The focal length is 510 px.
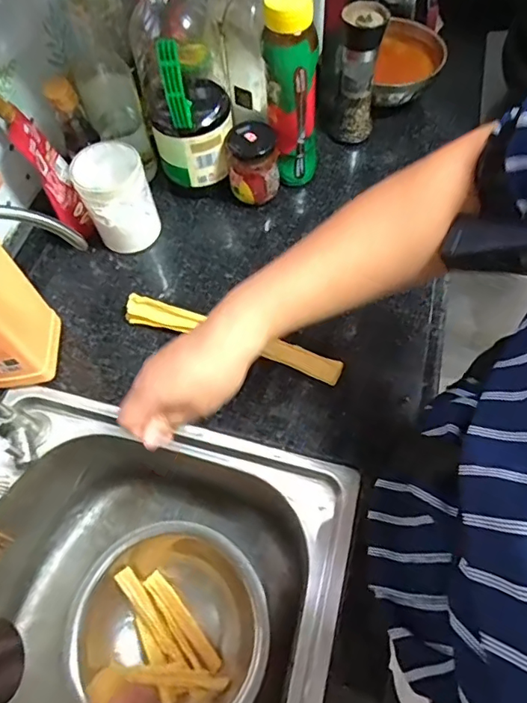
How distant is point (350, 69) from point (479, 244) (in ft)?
1.525

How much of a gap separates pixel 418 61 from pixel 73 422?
2.537ft

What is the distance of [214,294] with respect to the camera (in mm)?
641

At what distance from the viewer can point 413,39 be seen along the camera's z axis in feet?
2.572

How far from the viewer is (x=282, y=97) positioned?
60.3 cm

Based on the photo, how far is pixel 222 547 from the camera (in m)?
0.643

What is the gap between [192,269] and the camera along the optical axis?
26.04 inches

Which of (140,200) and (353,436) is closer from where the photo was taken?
(353,436)

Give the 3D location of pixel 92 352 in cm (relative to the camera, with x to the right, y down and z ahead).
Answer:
(-20.6, 0.0, 61.4)

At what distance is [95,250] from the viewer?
0.689m

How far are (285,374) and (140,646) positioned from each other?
1.222 feet

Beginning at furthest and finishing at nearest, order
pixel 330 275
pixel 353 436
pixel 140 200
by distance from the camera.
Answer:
pixel 140 200 > pixel 353 436 > pixel 330 275

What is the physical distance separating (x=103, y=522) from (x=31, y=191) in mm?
457

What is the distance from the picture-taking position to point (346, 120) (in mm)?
731

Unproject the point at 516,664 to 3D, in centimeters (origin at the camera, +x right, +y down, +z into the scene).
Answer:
(10.2, 12.6, 21.7)

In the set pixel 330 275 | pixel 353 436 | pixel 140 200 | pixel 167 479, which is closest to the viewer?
pixel 330 275

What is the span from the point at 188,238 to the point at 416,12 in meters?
0.544

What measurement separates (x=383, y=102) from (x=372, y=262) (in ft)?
1.713

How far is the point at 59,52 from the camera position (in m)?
0.642

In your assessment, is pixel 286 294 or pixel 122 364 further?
pixel 122 364

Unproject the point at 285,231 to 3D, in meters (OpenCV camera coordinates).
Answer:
(0.029, -0.163, 0.679)

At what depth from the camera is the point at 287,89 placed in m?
0.591
